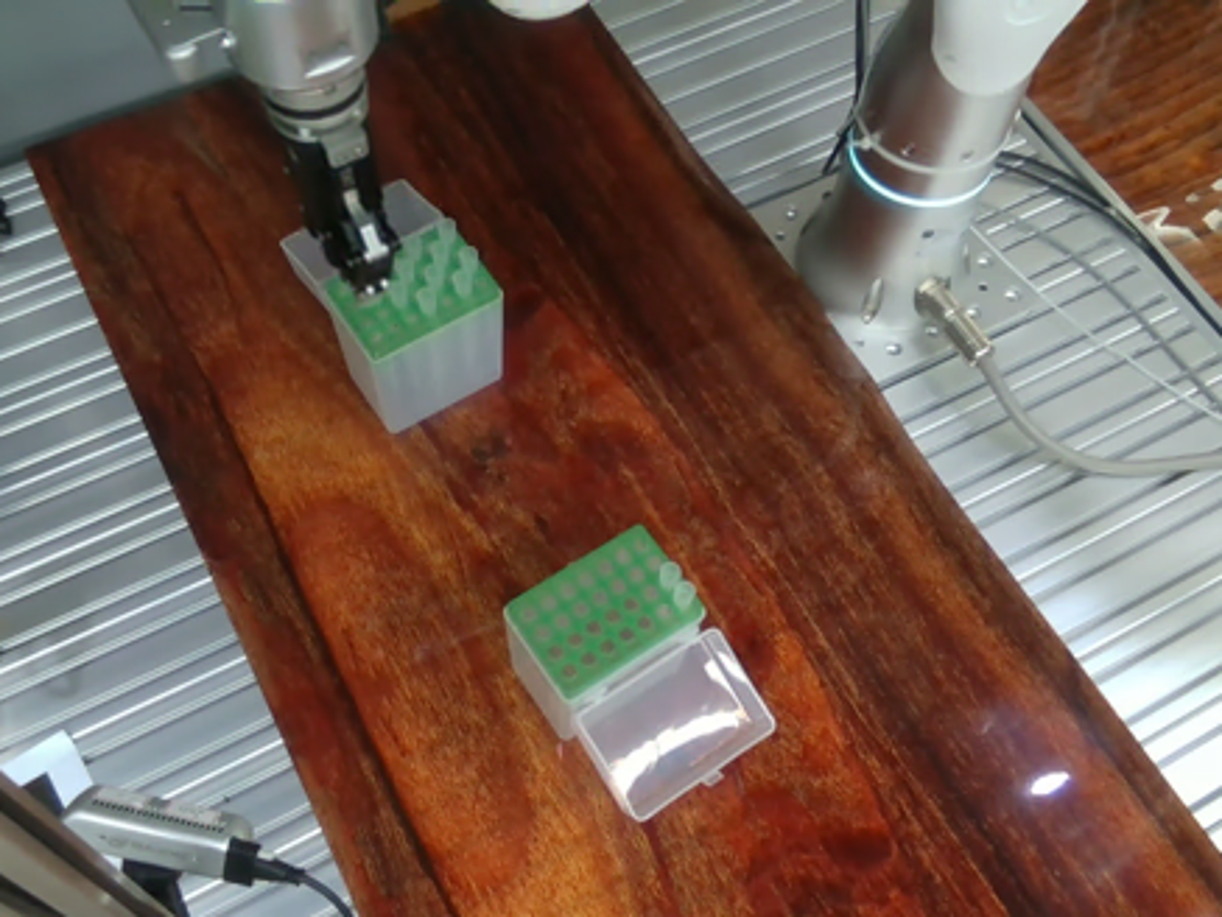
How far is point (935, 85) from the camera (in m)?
0.97
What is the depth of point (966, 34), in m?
0.91
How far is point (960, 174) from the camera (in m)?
1.05
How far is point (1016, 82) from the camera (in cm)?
97.4
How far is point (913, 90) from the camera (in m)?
0.99
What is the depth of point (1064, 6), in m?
0.91
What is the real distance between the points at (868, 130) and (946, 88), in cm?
9.8
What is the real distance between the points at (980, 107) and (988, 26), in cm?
8.9
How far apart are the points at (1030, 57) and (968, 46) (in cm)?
6.1
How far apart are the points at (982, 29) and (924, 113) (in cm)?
9.8
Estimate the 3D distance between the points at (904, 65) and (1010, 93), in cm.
8.4
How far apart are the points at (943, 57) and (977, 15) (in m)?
0.05
